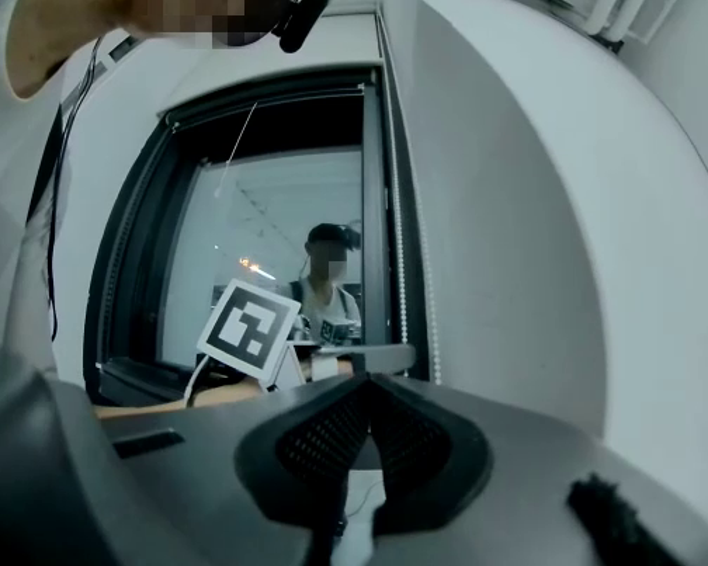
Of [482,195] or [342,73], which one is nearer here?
[482,195]

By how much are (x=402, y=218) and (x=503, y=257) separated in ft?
0.686

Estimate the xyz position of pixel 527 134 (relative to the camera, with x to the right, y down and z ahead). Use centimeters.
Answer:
(7.1, -6.1, 5.9)

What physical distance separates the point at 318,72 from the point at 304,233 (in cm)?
44.9

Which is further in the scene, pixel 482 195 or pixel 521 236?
pixel 482 195

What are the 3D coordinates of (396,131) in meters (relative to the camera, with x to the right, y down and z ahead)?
(0.075, -0.280, 0.331)

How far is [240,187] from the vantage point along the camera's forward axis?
1.965 ft

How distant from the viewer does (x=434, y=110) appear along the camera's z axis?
17.3cm

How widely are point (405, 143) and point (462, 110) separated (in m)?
0.239

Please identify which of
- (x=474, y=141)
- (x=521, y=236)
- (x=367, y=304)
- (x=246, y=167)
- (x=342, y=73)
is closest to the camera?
(x=521, y=236)

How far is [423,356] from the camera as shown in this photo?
0.247m

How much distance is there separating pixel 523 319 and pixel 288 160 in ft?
2.304

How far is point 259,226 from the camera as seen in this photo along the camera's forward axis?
56.6 centimetres

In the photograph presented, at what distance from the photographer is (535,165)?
0.059m

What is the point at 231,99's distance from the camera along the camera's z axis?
447 mm

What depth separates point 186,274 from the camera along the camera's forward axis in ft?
1.921

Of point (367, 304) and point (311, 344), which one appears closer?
point (311, 344)

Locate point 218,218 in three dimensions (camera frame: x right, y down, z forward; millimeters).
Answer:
(-429, -195, 595)

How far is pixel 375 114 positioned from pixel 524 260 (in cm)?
48.4

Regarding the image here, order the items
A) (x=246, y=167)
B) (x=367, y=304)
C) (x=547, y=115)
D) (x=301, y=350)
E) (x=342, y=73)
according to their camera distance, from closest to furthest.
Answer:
1. (x=547, y=115)
2. (x=301, y=350)
3. (x=367, y=304)
4. (x=342, y=73)
5. (x=246, y=167)

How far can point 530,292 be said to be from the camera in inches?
2.98

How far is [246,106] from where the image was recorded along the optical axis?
45.6 cm

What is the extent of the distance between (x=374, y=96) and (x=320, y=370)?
586 millimetres
